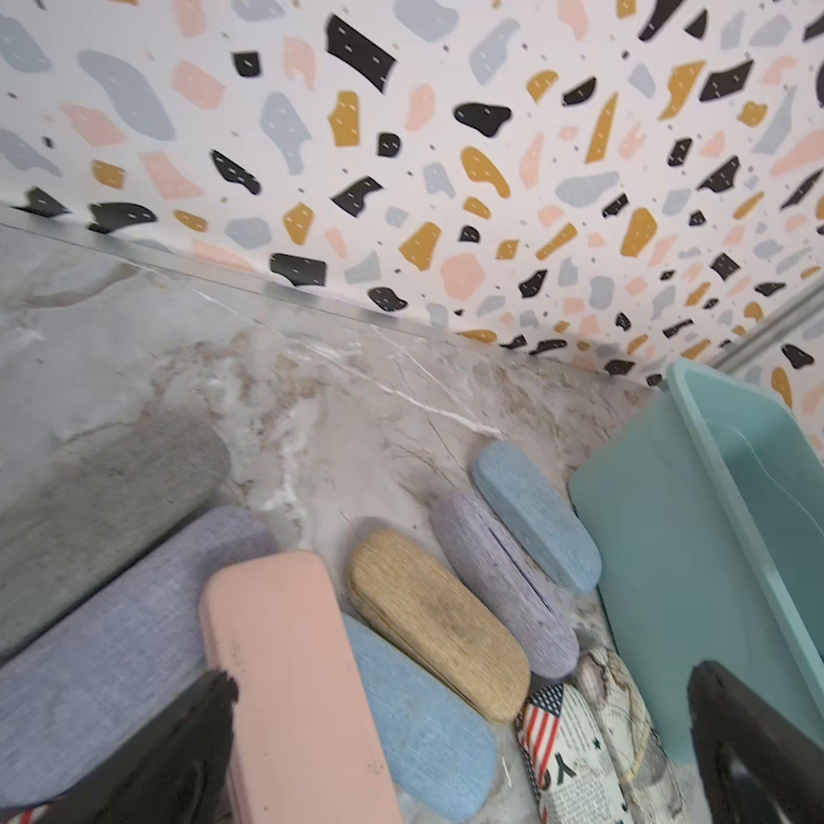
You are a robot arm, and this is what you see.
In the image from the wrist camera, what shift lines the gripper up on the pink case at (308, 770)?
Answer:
Translate 72 mm to the left and 150 mm down.
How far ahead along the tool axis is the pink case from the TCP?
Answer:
67 mm.
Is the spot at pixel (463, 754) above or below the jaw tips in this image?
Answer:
In the image, the spot at pixel (463, 754) is below the jaw tips.
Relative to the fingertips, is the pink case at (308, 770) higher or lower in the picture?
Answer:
In the picture, the pink case at (308, 770) appears lower than the fingertips.
